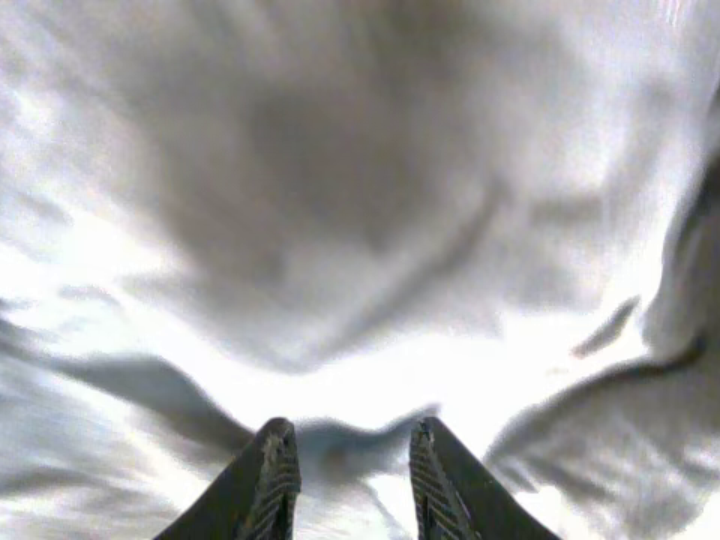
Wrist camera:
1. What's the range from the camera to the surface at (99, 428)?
Maybe 0.160 m.
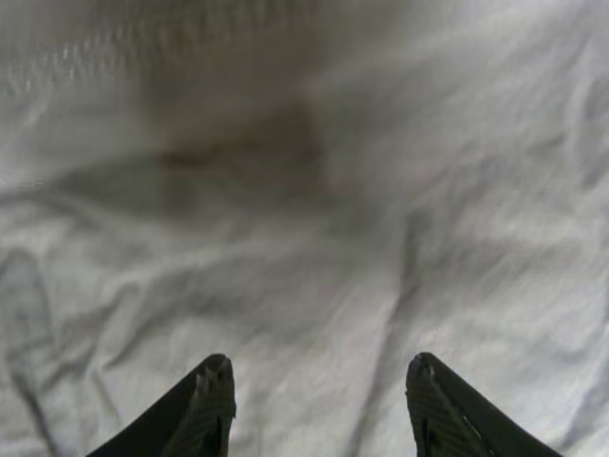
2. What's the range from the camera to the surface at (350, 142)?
Maybe 0.152 m.
